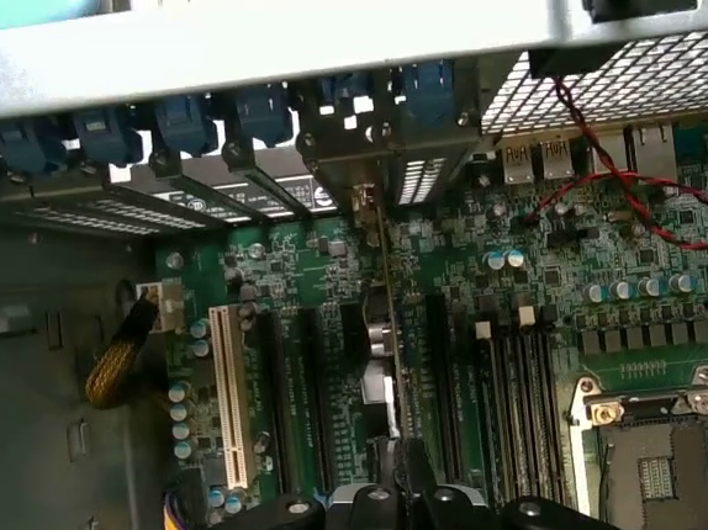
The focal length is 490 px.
Camera distance of the processor socket near [659, 465]?
225 millimetres
Is it the point at [190, 199] or the point at [579, 393] that's closer to the camera?
the point at [190, 199]
So which is further, the point at [99, 194] or the point at [284, 483]?
the point at [284, 483]
At what distance from the camera does the point at [440, 138] appear?
128 millimetres
